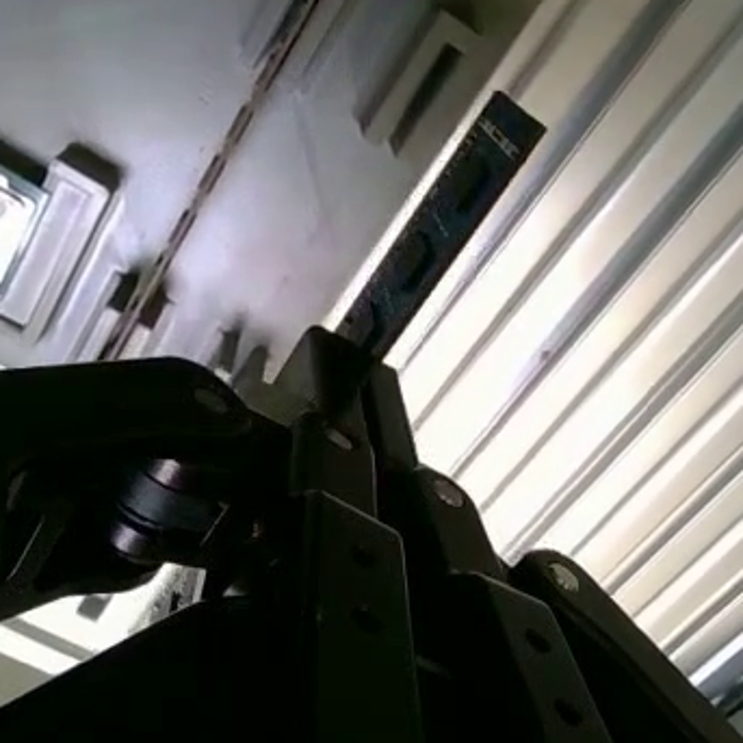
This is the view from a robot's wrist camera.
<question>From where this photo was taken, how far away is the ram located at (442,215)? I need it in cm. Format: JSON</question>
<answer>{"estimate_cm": 14.5}</answer>
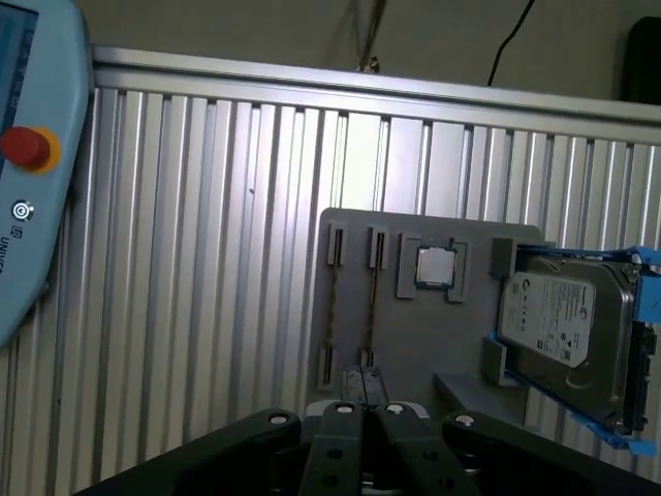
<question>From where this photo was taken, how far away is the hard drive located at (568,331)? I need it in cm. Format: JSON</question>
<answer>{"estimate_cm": 27.9}</answer>
